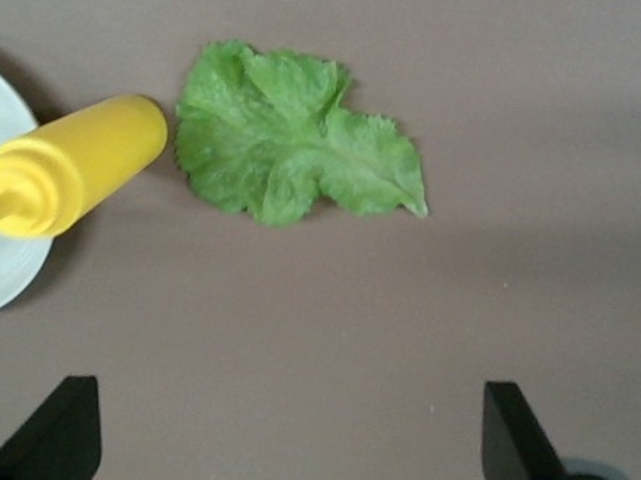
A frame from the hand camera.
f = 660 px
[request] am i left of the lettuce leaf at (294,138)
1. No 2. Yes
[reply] 1.
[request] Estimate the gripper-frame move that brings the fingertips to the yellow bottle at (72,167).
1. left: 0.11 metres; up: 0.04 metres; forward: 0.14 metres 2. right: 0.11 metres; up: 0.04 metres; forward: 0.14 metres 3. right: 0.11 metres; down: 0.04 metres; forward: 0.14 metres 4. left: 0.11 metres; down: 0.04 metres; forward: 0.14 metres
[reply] 1.
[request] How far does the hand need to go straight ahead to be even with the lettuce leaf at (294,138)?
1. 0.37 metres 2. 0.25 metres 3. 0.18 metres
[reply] 2.
